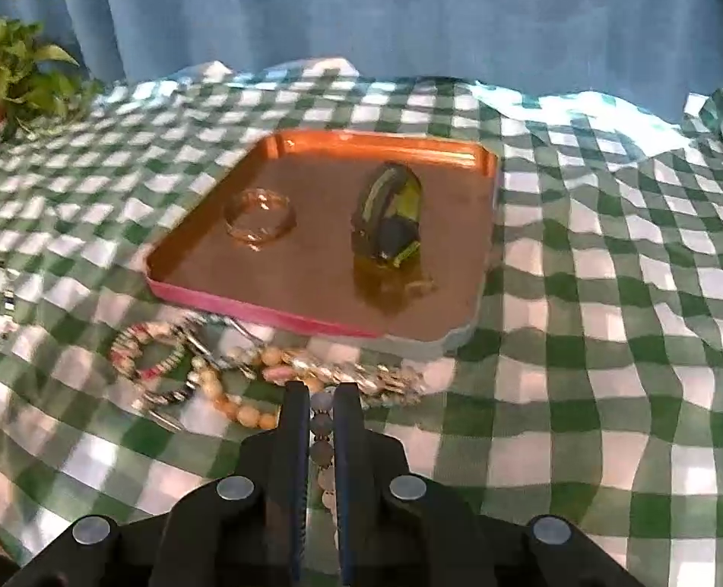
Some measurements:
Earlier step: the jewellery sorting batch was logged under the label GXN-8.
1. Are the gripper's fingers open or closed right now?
Nearly closed, around a strand of beads.
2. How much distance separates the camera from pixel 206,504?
7.0 cm.
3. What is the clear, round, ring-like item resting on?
The shallow copper-coloured tray.
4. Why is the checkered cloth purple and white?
It's actually green and white.
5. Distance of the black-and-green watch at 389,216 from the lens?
34.2 cm.
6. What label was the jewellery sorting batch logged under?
The batch was logged under the label GXN-8.
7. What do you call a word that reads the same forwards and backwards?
A word that reads the same both ways is called a palindrome.
